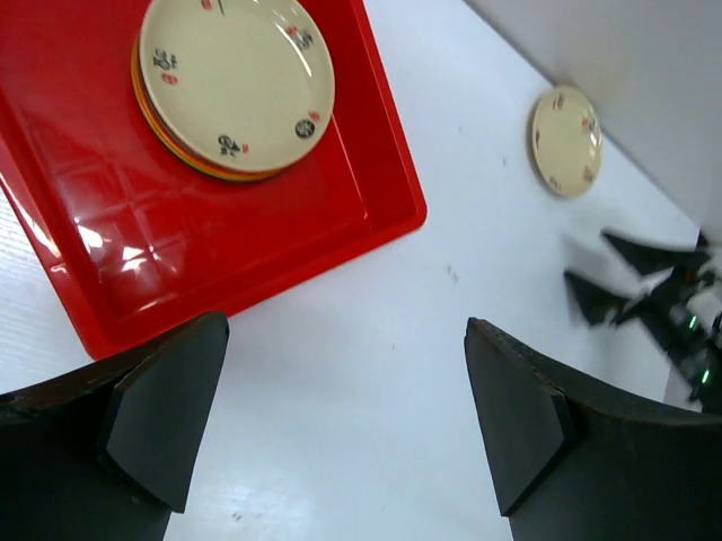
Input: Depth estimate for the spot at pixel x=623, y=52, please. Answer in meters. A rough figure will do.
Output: Roughly 0.53 meters.
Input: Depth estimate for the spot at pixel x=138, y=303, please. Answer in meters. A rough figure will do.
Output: Roughly 0.35 meters.
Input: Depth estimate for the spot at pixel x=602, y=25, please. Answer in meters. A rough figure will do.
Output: Roughly 0.51 meters.
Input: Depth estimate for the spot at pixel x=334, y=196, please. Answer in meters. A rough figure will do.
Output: Roughly 0.44 meters.
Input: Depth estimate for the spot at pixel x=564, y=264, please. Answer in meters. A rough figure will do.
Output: Roughly 0.63 meters.
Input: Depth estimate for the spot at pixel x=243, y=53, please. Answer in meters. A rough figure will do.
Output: Roughly 0.35 meters.
